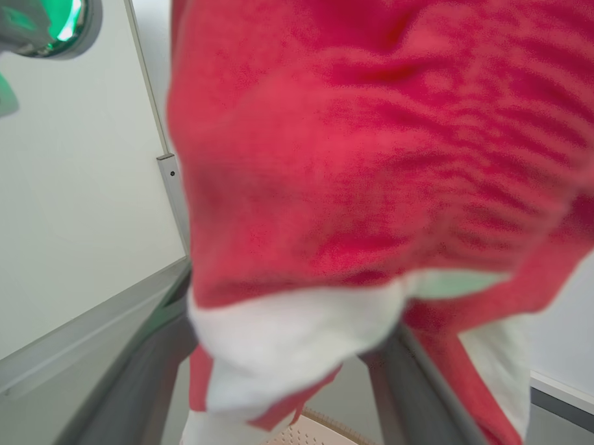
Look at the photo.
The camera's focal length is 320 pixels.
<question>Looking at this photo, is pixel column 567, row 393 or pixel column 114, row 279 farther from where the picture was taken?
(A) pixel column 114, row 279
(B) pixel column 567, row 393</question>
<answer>A</answer>
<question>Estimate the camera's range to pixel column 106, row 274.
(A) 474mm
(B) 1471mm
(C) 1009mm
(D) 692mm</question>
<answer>D</answer>
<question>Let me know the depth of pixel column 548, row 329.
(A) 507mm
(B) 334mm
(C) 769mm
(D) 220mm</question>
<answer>A</answer>
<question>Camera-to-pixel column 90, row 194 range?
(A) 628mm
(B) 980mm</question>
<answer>A</answer>
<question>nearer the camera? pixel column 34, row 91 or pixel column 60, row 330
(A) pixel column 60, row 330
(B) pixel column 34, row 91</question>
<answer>B</answer>
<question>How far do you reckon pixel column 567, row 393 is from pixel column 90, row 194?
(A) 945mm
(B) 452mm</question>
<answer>A</answer>
